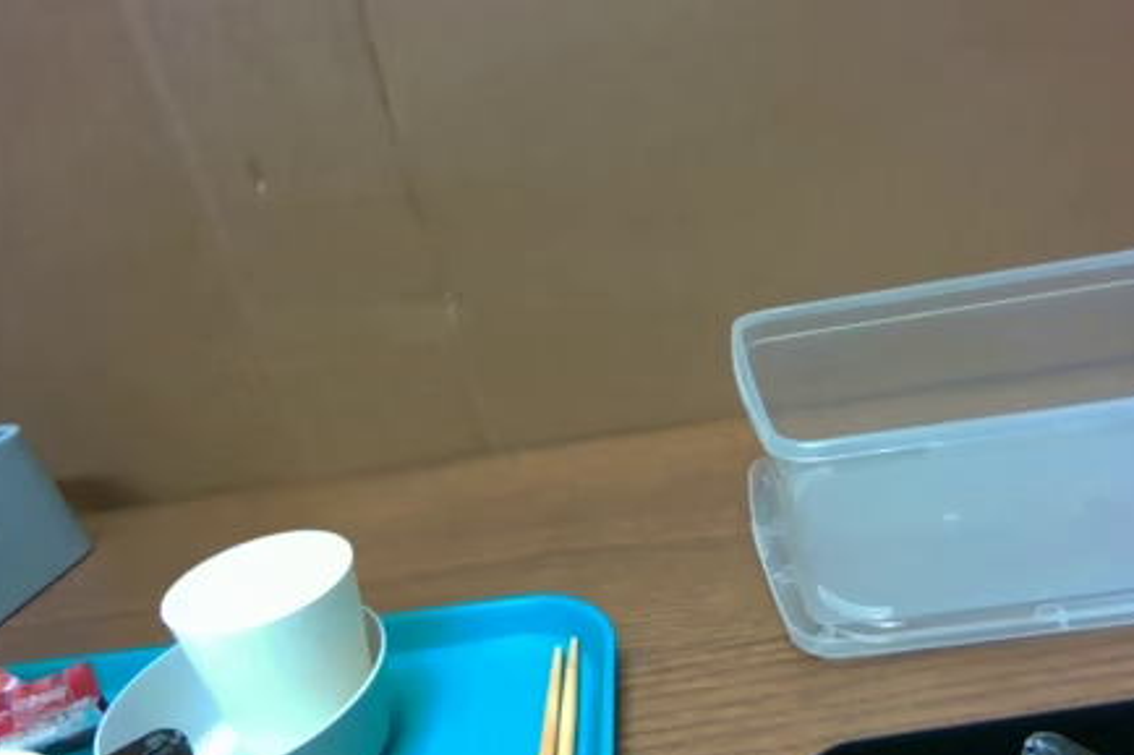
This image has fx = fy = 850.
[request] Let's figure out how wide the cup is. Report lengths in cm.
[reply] Close to 6.7 cm.
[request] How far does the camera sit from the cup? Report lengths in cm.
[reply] Somewhere near 34.2 cm.
